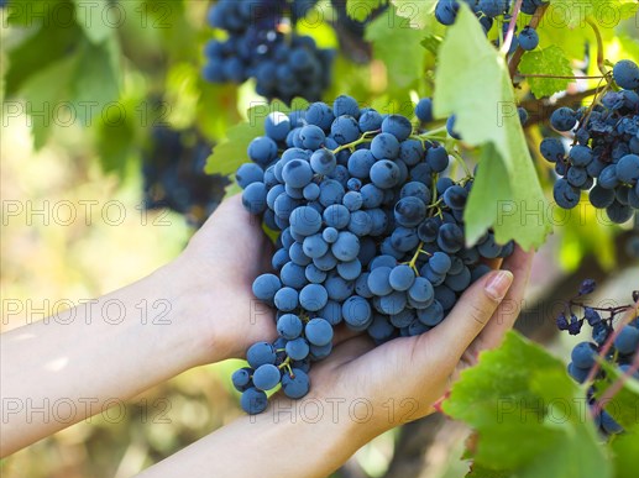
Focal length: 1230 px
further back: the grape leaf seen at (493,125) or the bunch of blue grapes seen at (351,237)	bunch of blue grapes
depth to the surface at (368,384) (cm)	74.3
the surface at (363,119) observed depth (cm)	73.9
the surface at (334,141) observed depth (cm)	73.8
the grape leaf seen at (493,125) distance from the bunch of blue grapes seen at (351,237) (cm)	15.0
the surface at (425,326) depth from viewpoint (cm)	74.4
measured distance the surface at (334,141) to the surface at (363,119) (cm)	2.2
